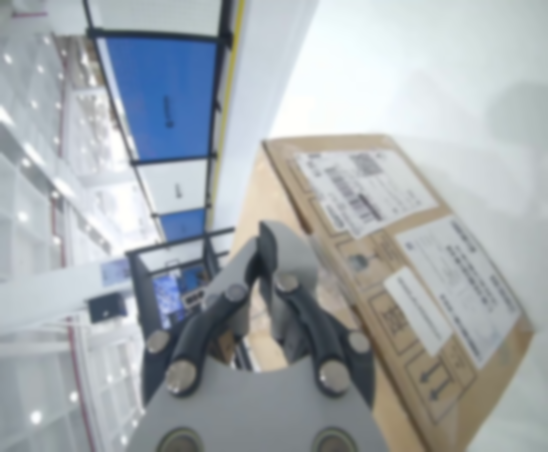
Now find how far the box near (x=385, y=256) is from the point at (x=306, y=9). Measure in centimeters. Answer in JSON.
{"result_cm": 141.7}
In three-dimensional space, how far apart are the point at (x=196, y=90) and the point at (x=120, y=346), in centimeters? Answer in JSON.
{"result_cm": 532.3}
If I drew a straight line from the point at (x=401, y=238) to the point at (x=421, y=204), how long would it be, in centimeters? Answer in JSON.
{"result_cm": 5.3}
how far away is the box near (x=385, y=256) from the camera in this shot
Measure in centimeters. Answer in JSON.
{"result_cm": 14.0}
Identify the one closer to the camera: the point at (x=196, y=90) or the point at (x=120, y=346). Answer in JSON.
{"result": "point at (x=196, y=90)"}
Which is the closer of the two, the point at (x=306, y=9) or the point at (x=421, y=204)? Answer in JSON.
{"result": "point at (x=421, y=204)"}
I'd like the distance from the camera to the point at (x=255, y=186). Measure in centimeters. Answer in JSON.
{"result_cm": 19.5}
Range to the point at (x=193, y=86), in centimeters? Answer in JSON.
{"result_cm": 191.2}
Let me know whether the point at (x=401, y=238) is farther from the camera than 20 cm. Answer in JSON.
{"result": false}
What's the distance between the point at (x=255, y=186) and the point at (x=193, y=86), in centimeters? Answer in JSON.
{"result_cm": 226.4}
